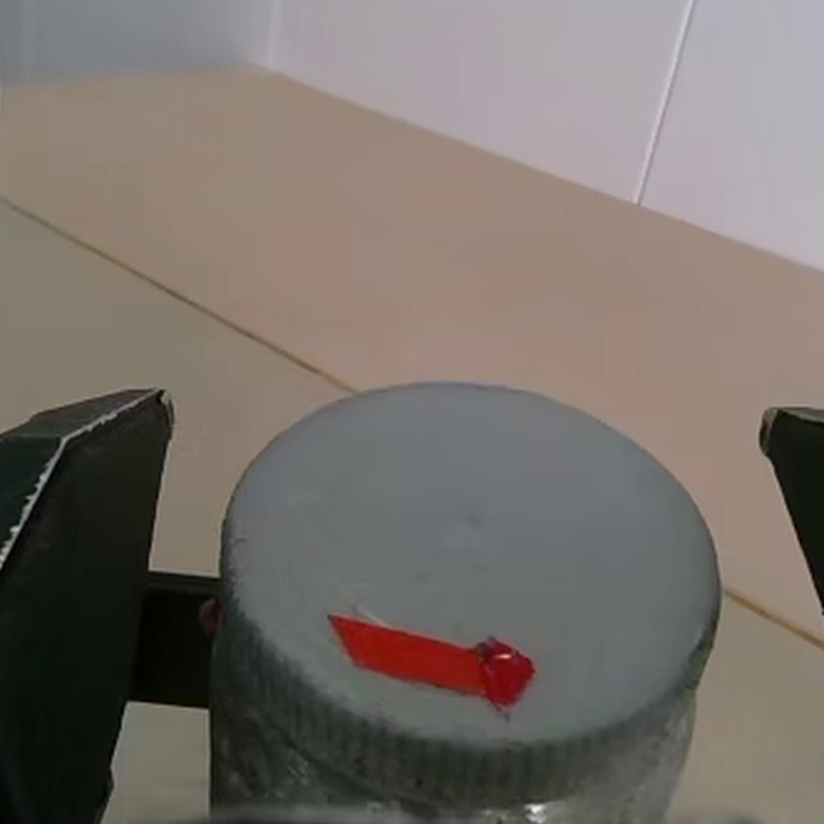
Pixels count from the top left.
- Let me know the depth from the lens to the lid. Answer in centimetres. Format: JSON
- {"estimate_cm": 8.3}
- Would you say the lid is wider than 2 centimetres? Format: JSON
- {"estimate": true}
